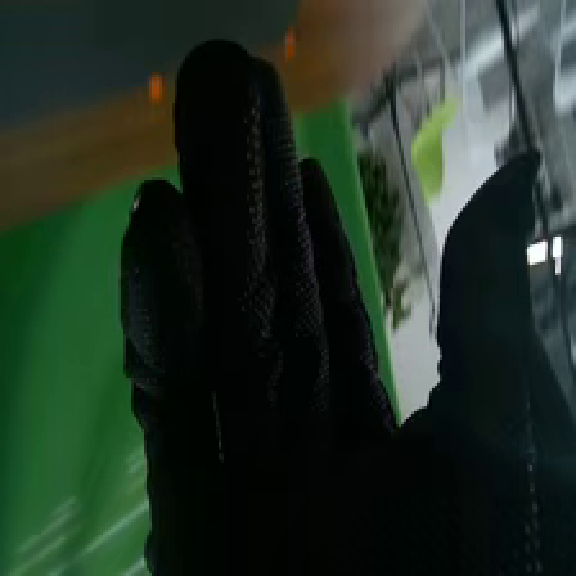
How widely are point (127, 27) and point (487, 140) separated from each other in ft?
8.36

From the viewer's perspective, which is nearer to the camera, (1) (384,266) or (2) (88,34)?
(2) (88,34)

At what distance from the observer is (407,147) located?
98.70 inches

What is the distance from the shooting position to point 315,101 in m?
0.48

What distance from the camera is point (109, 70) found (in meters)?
0.26

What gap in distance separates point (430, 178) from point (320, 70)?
2470 mm

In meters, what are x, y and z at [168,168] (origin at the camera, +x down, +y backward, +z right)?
(-0.095, -0.414, -0.175)

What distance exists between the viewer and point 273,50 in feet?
1.12

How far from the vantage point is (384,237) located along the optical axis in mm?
2803

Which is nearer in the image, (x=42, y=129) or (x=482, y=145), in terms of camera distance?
(x=42, y=129)

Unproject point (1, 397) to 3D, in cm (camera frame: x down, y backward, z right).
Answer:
(8.7, -40.1, -40.1)

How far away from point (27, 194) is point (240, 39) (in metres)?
0.26

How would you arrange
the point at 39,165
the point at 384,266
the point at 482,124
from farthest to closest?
the point at 384,266 → the point at 482,124 → the point at 39,165

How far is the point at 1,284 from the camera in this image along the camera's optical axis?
37.5 cm

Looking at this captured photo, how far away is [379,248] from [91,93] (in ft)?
9.11

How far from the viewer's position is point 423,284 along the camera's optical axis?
2.77 meters

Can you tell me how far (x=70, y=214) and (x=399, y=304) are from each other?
2.85m

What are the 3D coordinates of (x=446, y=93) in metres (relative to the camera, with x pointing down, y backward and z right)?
(-0.869, -2.316, 1.245)

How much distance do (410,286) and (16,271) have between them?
2868 millimetres

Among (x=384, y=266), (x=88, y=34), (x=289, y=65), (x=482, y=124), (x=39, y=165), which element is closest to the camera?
(x=88, y=34)

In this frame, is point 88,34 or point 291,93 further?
point 291,93

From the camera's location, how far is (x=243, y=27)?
295 millimetres

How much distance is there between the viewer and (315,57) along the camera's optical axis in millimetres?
392
